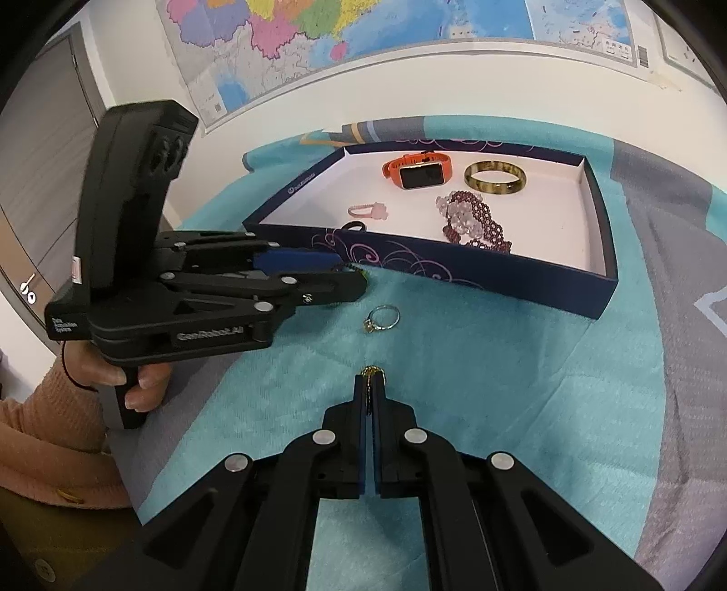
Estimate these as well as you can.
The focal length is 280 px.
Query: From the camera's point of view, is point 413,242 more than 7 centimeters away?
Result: yes
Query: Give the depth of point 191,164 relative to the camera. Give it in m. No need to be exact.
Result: About 0.71 meters from the camera.
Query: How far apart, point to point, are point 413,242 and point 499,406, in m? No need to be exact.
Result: Looks like 0.10 meters.
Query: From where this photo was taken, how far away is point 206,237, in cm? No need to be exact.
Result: I'd say 15 centimeters.
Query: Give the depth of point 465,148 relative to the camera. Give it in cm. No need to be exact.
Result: About 25 centimeters from the camera.
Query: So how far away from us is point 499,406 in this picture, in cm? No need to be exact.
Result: Somewhere near 11 centimeters.
